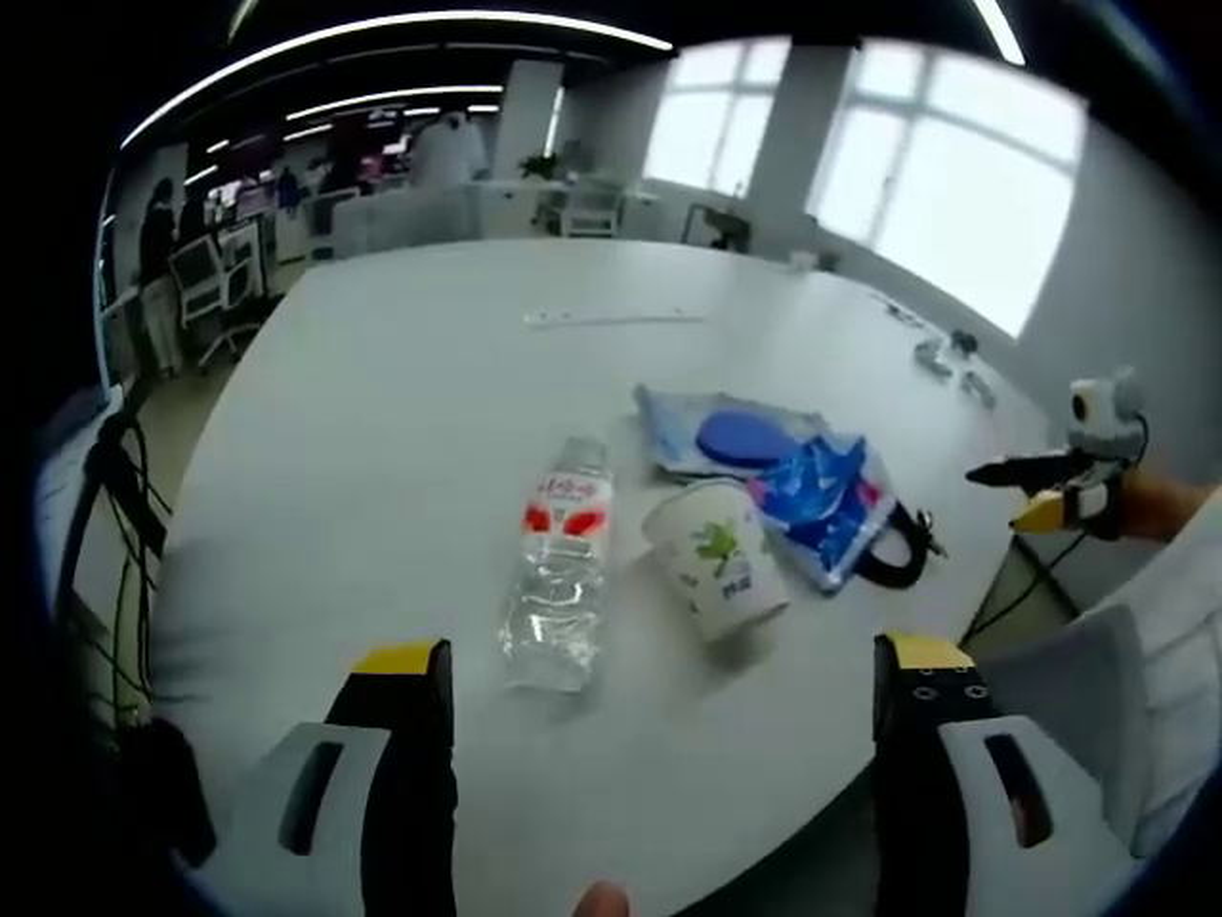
(1) The bottle width? I need it in m. Tell me briefly.
Solution: Looks like 0.042 m.
(2) Estimate the white paper cup seen at (707, 535)'s real width, not how big it looks in the image. I need it in m. Tell me briefly.
Solution: About 0.063 m, judging by the image.
(3) Give me the depth of the white paper cup seen at (707, 535). I need it in m. Answer in a sentence.
Solution: It's 0.220 m away.
